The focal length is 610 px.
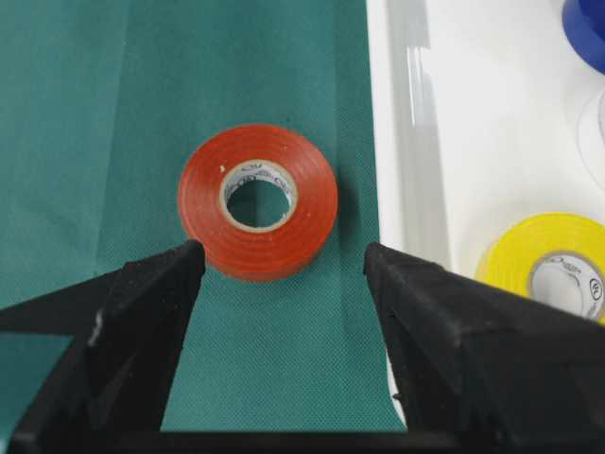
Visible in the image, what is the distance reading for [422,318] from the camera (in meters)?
0.112

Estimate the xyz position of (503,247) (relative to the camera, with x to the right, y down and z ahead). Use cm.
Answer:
(9.4, 0.6, 28.2)

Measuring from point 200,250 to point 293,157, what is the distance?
0.151 metres

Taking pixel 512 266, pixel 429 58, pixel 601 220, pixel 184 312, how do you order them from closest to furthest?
pixel 184 312
pixel 512 266
pixel 601 220
pixel 429 58

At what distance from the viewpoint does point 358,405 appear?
0.277 m

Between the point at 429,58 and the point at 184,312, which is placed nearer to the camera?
the point at 184,312

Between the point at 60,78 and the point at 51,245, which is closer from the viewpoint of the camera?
the point at 51,245

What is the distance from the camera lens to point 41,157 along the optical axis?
311 millimetres

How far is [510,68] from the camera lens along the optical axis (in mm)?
340

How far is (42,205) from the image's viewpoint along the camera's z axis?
30.2 cm

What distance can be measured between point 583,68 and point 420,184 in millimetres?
121

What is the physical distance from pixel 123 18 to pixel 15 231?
0.435ft

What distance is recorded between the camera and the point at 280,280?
0.295 meters

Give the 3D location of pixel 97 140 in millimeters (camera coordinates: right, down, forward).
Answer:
(-103, -49, 315)

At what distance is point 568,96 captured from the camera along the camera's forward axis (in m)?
0.335

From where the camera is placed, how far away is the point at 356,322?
290 millimetres

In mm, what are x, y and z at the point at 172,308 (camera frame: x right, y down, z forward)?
(-27, 16, 130)

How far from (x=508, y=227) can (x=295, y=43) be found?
0.152m

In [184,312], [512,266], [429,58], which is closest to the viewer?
[184,312]

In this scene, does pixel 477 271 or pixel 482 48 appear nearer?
pixel 477 271

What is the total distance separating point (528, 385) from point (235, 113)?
26.7 centimetres

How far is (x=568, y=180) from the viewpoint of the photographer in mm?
317

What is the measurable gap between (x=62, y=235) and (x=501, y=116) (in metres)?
0.234
